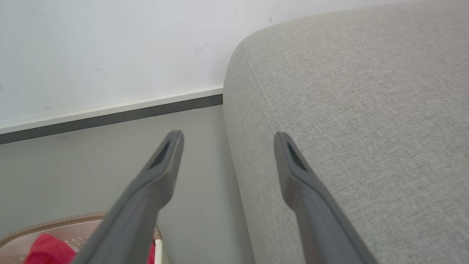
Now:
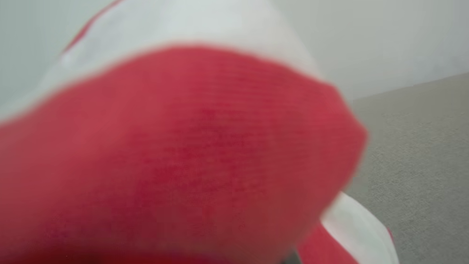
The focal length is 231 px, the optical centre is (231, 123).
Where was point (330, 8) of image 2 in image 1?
out of view
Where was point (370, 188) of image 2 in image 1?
[468, 107]
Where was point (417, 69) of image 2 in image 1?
out of view
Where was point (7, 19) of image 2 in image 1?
out of view
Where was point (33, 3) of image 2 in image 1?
out of view
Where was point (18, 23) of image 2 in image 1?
out of view
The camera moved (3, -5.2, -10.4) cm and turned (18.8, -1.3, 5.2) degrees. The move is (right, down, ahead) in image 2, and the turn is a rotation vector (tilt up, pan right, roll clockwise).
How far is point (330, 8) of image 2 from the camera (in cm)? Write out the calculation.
Match in image 1: out of view, so can't triangulate
Depth by eye ≈ 66.8 cm
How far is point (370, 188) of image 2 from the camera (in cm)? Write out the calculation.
Match in image 1: (468, 107)
Lens distortion: too large to triangulate
Depth by eye ≈ 27.6 cm
